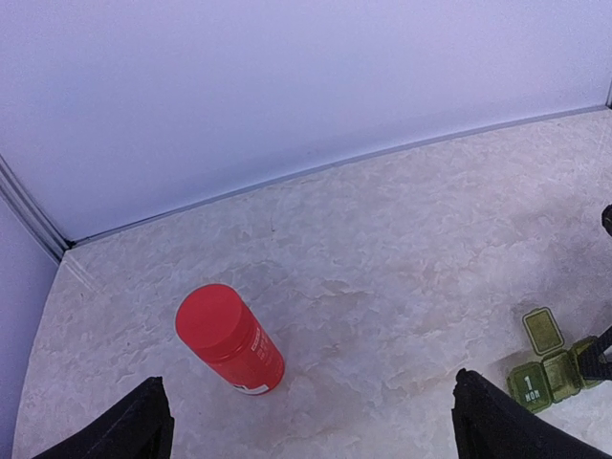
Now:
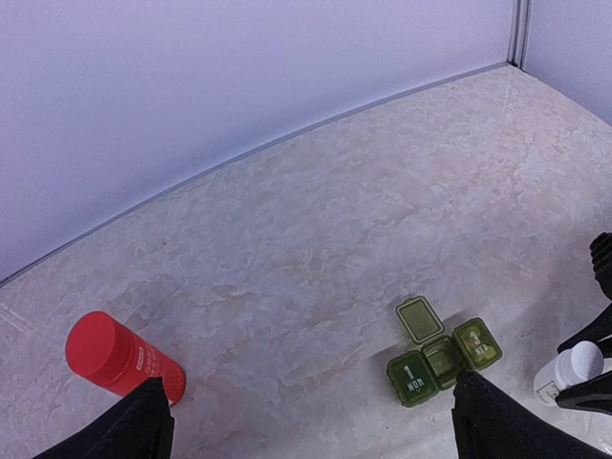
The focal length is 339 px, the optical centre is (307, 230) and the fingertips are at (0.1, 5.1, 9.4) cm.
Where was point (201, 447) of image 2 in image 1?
[289, 437]
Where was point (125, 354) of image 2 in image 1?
[246, 332]
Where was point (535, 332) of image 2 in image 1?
out of view
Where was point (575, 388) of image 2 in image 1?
out of view
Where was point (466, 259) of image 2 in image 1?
[567, 291]
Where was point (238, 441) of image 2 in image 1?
[331, 437]
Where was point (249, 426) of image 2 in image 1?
[345, 423]
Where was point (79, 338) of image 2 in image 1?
[196, 308]
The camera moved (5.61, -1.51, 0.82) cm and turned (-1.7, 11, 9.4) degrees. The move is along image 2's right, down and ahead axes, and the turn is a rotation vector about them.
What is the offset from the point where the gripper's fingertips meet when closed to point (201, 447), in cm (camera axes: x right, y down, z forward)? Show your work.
Match in image 1: (289, 437)
Lens distortion: too large to triangulate
Depth by eye ≈ 23.6 cm
Right of the camera ≈ -9.0 cm
Down from the camera ≈ 18.4 cm
Offset = (right, down, depth) - fingertips = (-9.0, 18.4, 23.6) - (0.1, 5.1, 9.4) = (-9.1, 13.3, 14.2) cm
Is that point where the fingertips would close? no
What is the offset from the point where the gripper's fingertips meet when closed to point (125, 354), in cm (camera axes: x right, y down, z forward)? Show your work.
Match in image 1: (246, 332)
Lens distortion: too large to triangulate
Depth by eye ≈ 20.3 cm
Right of the camera ≈ -12.7 cm
Down from the camera ≈ 8.7 cm
Offset = (right, down, depth) - fingertips = (-12.7, 8.7, 20.3) - (0.1, 5.1, 9.4) = (-12.8, 3.6, 10.9) cm
Is that point where the fingertips would close? no
